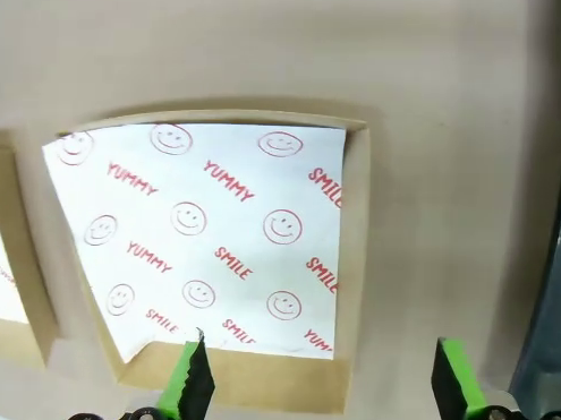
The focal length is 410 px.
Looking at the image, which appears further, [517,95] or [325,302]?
[325,302]

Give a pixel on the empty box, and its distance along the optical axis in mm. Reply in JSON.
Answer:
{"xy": [355, 239], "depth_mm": 179}

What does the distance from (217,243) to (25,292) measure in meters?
0.124

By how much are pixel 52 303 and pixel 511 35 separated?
29.5cm

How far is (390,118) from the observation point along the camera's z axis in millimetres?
164

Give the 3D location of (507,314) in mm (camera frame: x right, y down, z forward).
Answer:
(117, 53, 186)

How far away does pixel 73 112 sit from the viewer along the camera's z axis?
18.7cm

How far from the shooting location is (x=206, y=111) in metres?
0.160

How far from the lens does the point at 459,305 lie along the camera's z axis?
0.189 metres

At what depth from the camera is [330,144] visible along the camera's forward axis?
0.163 m

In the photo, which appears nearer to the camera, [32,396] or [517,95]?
[517,95]

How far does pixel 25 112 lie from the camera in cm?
19.2

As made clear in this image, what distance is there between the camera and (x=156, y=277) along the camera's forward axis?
20.7 cm

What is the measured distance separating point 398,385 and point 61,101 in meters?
0.240

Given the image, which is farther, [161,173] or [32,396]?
[32,396]

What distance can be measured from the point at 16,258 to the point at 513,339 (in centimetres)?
28.2

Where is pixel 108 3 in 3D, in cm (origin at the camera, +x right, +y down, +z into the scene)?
(-8.2, -9.7, 16.5)

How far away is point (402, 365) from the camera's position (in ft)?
0.681
